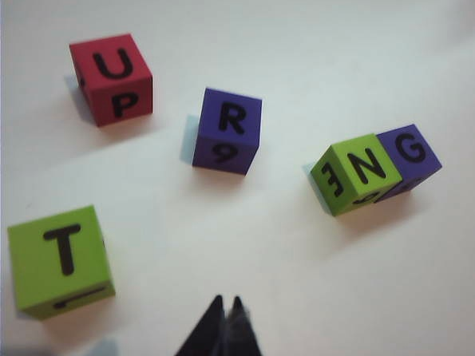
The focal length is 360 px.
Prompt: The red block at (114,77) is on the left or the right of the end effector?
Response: left

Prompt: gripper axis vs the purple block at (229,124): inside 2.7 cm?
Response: No.

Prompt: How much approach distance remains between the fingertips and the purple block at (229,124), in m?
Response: The purple block at (229,124) is 0.214 m ahead.

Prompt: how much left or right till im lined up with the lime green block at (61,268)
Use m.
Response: Should be 0.112 m left.

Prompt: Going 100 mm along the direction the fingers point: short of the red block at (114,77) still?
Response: Yes.

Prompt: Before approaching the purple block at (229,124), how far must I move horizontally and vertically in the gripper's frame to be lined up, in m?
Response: Move 0.020 m left and 0.037 m down.

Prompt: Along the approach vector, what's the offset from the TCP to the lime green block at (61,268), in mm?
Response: About 95 mm, forward only.

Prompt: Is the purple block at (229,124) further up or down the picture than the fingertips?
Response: The purple block at (229,124) is further up in the picture.

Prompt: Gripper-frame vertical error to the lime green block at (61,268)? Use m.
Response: Move 0.080 m down.

